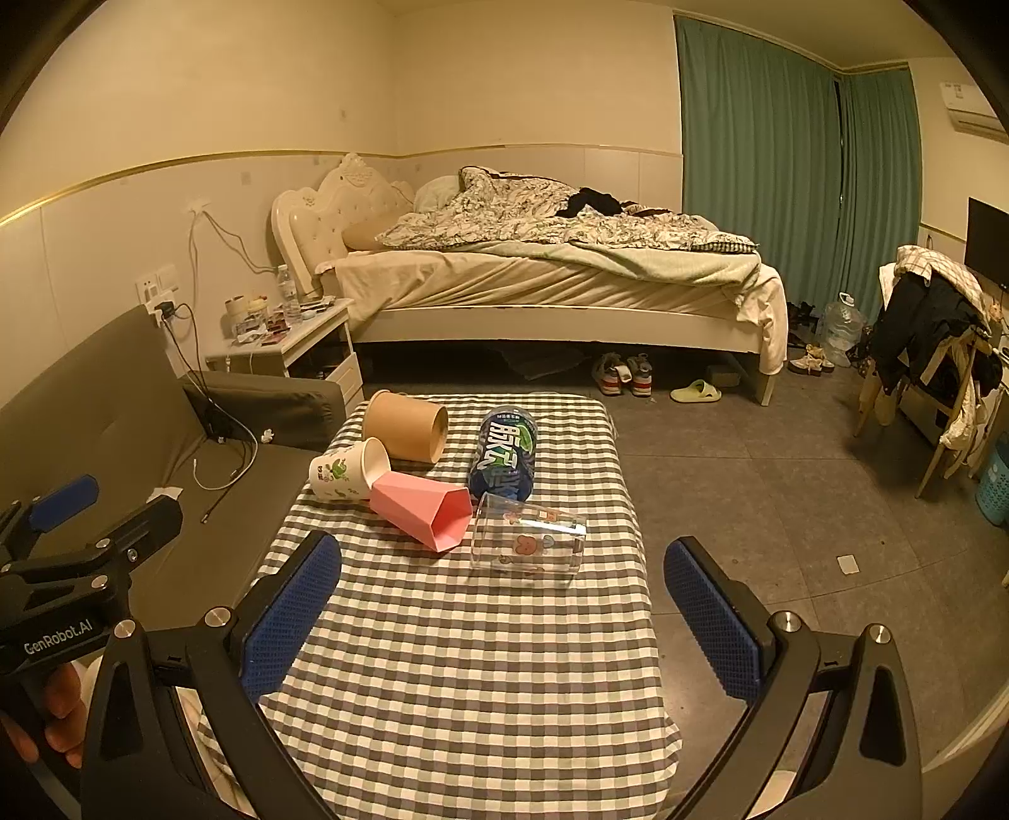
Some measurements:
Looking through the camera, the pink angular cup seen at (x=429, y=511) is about 34.0 centimeters away.
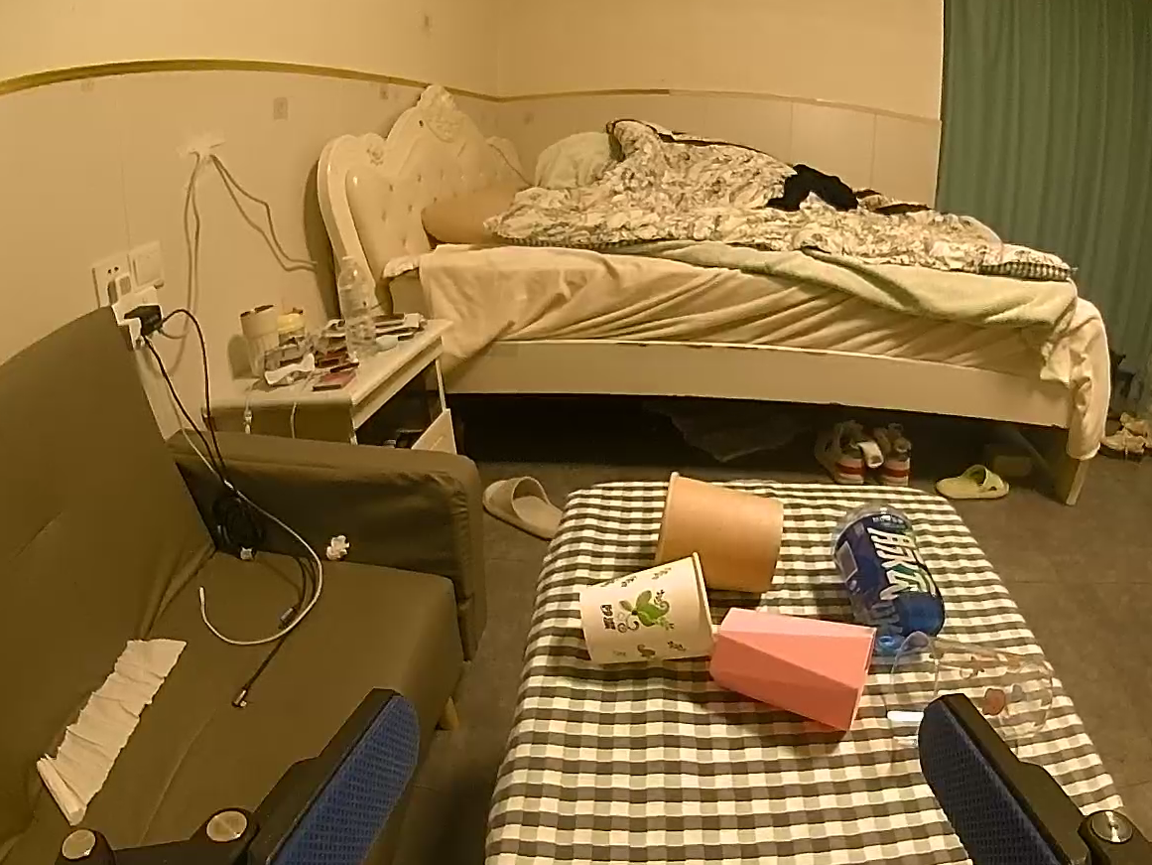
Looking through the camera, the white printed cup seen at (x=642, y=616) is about 37.5 centimeters away.
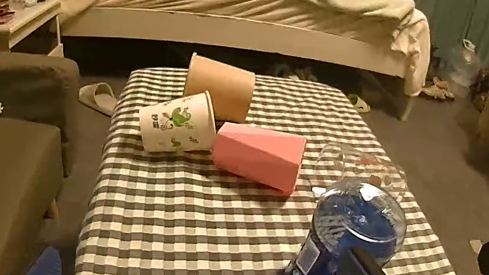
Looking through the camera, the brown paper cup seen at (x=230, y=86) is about 41.9 centimeters away.
